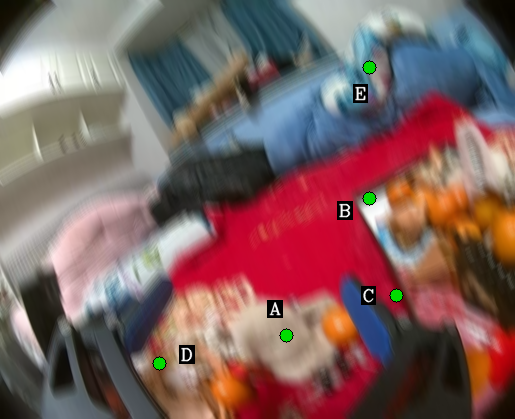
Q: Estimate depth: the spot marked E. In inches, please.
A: 16.2 inches
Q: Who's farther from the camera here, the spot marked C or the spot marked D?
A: the spot marked D
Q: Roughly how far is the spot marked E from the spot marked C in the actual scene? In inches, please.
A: 25.6 inches
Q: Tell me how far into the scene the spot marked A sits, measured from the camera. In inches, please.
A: 5.1 inches
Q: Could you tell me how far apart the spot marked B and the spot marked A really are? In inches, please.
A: 9.2 inches
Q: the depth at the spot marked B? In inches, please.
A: 10.4 inches
